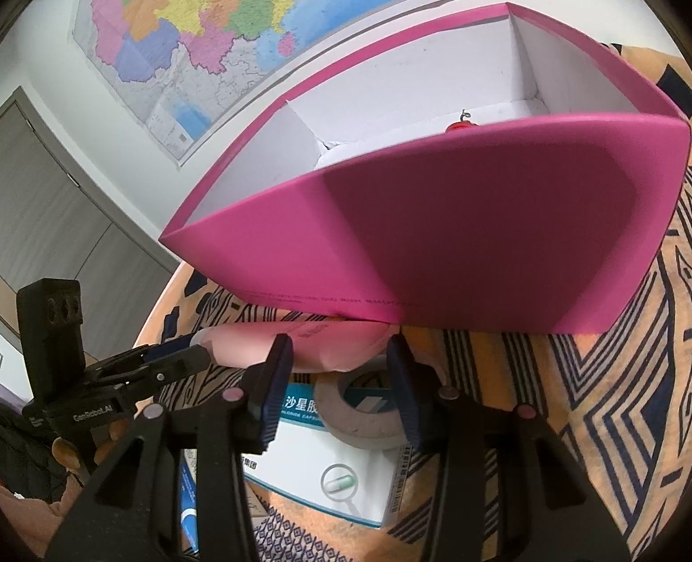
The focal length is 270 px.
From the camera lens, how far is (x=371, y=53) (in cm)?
20.4

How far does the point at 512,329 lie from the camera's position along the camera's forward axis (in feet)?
0.36

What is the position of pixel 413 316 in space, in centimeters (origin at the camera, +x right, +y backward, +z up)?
(3.4, -13.4, -1.8)

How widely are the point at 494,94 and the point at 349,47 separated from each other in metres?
0.18

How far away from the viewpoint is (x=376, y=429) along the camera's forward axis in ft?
0.31

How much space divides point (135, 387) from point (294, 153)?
29.7cm

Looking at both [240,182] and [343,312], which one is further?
[240,182]

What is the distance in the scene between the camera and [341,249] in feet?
0.32

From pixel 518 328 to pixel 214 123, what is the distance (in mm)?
563

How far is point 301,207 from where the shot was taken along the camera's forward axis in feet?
0.27

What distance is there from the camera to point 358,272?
11.1 cm

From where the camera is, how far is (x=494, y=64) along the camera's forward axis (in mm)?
167

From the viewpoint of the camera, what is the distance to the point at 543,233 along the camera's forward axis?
57 millimetres

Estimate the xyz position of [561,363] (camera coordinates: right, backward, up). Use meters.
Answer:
(0.096, -0.090, -0.037)

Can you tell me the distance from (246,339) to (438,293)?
0.12 meters

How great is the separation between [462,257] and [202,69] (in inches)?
19.78

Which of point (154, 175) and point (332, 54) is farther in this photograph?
point (154, 175)

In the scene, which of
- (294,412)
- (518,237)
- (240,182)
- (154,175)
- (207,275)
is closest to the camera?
(518,237)

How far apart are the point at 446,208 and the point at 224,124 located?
51.5 centimetres

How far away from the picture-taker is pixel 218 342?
0.581 ft

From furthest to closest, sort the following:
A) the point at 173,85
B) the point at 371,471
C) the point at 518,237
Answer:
1. the point at 173,85
2. the point at 371,471
3. the point at 518,237

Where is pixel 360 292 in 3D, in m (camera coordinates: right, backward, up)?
(0.007, -0.129, -0.005)
